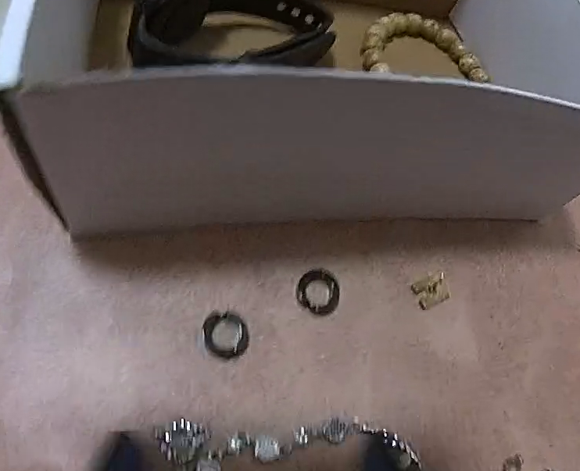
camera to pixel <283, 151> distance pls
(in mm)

112

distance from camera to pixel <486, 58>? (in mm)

199

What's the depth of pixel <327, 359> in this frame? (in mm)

137

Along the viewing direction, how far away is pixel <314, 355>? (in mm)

137

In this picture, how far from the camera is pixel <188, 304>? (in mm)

135

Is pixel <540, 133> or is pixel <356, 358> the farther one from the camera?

pixel <356, 358>

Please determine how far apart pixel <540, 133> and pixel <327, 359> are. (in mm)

90

